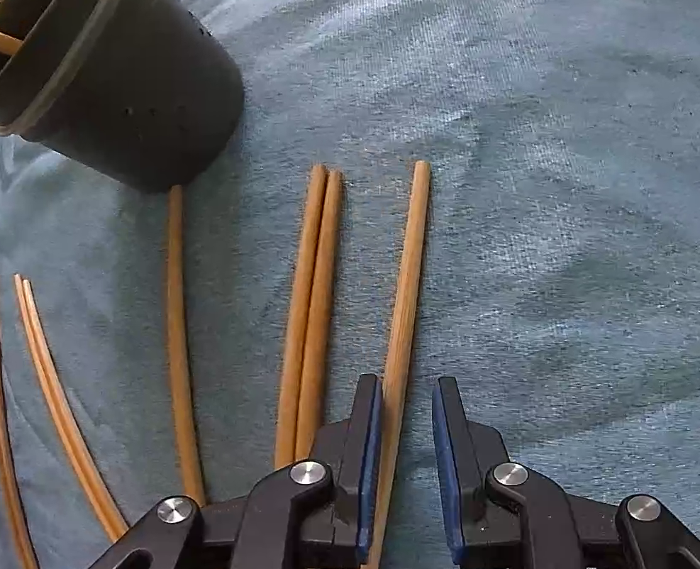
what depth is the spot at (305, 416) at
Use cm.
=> 13.5 cm
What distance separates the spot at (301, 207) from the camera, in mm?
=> 152 mm
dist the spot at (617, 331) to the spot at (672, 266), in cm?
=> 2.8 cm
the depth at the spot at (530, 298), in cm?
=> 12.1 cm
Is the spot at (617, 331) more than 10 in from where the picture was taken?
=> No
